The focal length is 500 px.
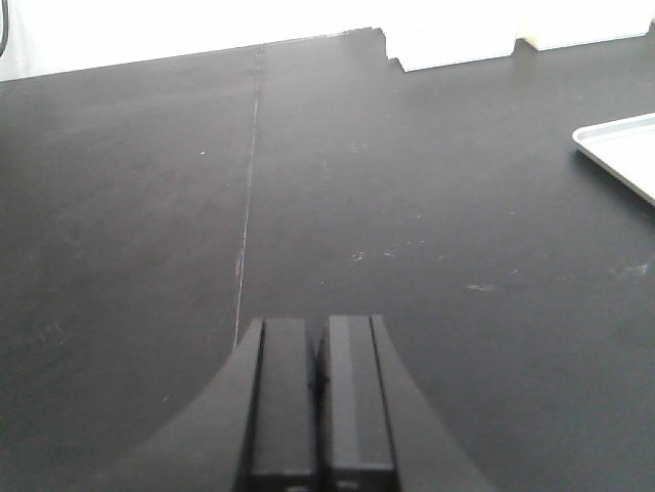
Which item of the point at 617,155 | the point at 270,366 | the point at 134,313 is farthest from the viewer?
the point at 617,155

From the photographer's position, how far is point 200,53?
0.772 metres

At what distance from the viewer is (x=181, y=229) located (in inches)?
15.48

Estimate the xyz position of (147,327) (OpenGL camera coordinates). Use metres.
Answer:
(-0.103, -0.063, -0.310)

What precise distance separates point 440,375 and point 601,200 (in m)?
0.192

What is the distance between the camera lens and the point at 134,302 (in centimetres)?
33.1

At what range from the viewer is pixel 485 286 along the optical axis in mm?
303

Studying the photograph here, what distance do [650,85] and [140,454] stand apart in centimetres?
57.3

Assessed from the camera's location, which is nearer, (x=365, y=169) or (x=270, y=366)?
(x=270, y=366)

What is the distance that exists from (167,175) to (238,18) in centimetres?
39.1

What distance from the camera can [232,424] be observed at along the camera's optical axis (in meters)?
0.076

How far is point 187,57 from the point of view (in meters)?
0.760

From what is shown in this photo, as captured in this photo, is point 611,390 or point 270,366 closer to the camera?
point 270,366

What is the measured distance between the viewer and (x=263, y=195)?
418 millimetres

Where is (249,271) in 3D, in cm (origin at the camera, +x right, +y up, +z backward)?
(-4.5, -3.2, -34.2)

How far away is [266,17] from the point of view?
76.0 centimetres

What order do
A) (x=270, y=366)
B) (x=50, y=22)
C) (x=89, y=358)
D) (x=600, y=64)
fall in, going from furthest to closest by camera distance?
(x=50, y=22) → (x=600, y=64) → (x=89, y=358) → (x=270, y=366)

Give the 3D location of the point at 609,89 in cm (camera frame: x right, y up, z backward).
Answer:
(28.7, 13.1, -49.5)

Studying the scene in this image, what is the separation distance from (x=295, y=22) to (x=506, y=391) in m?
0.660

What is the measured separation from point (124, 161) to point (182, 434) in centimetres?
46.9

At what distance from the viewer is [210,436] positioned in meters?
0.073

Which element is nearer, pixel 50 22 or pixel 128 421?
pixel 128 421

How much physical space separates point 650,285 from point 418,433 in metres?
0.274
